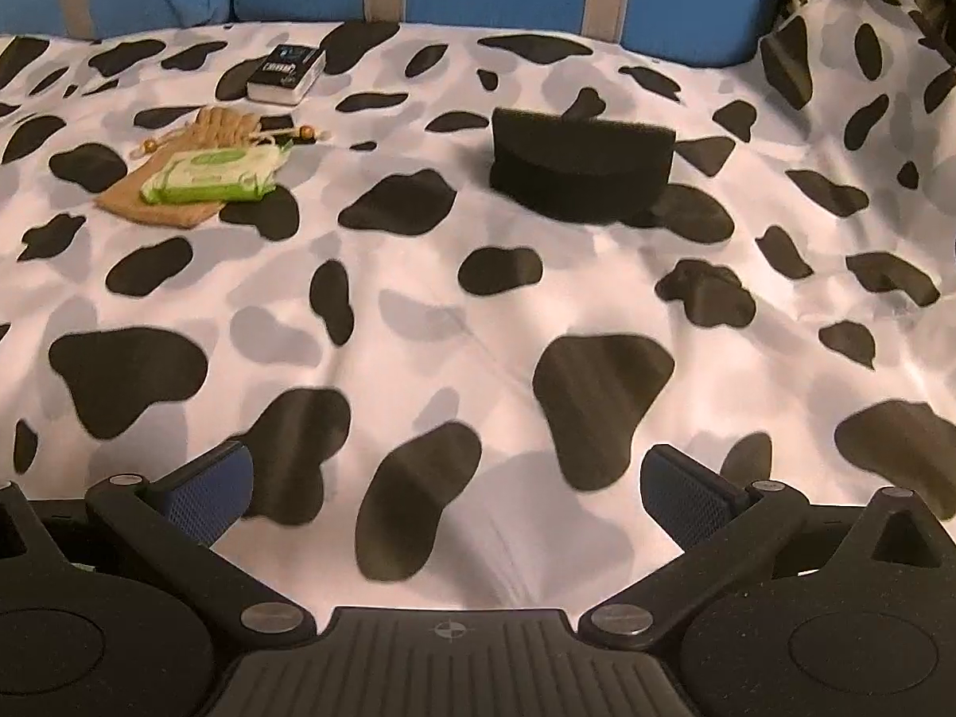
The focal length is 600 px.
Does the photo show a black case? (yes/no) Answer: yes
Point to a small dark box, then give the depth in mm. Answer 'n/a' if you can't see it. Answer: (286, 72), 490 mm
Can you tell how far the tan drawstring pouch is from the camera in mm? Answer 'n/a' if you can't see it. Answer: about 376 mm
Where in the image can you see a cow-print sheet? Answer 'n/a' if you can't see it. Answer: (458, 294)
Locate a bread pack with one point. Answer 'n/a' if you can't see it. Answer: n/a
